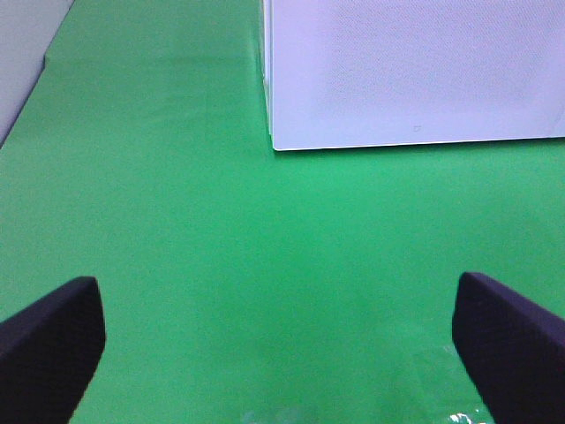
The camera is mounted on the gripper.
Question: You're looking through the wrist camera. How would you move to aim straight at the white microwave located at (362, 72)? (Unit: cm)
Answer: Right by 9.4 cm, then up by 2.6 cm.

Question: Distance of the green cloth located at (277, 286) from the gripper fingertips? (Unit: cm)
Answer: Around 31.7 cm.

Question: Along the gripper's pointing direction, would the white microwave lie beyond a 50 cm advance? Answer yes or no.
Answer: No.

